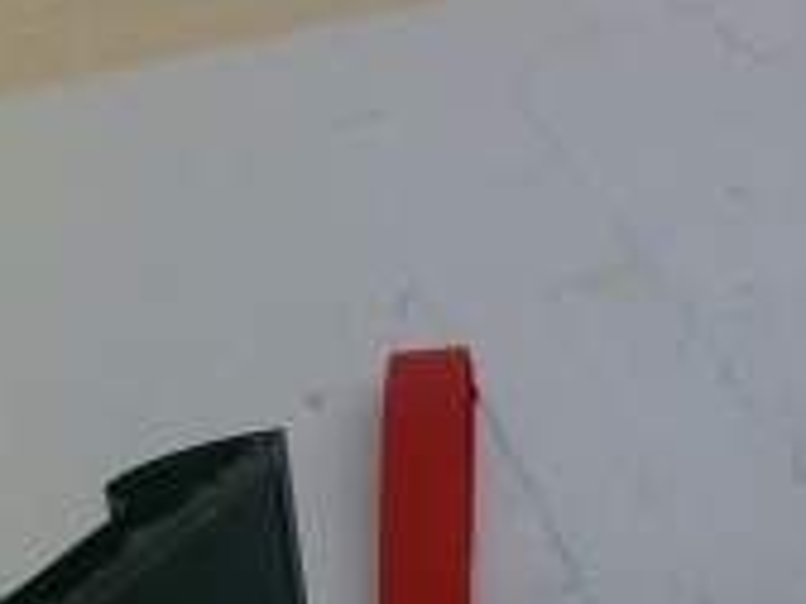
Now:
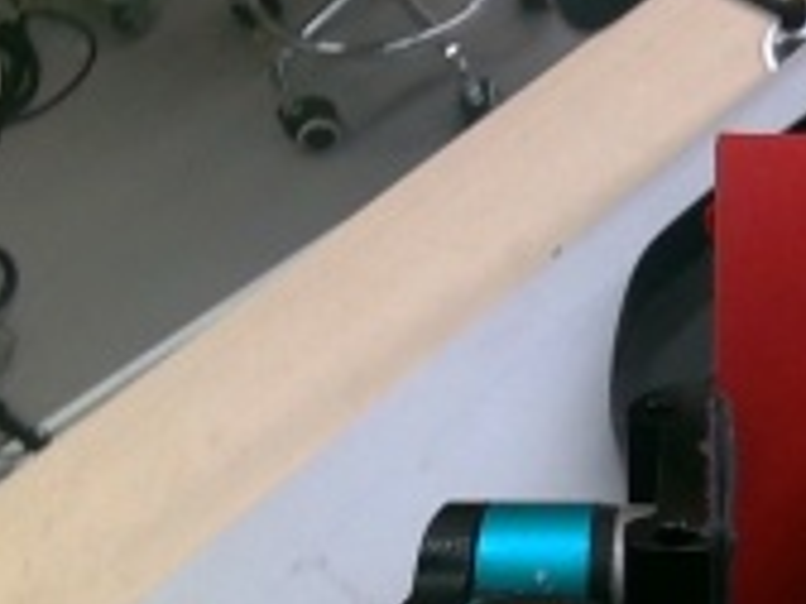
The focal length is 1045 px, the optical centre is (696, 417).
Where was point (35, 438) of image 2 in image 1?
hidden
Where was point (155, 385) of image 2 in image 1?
out of view
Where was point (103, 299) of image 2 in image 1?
hidden
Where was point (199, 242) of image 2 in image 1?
hidden
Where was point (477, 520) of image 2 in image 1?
on the gripper
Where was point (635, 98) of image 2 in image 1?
out of view
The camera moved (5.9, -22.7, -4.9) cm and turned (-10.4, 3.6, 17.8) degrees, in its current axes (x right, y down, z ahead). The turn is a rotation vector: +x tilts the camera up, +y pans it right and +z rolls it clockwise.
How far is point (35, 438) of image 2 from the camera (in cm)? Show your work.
Same point in image 1: hidden, so can't triangulate
Depth ≈ 106.3 cm
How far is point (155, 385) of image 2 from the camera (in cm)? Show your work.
Same point in image 1: out of view, so can't triangulate
Depth ≈ 40.1 cm
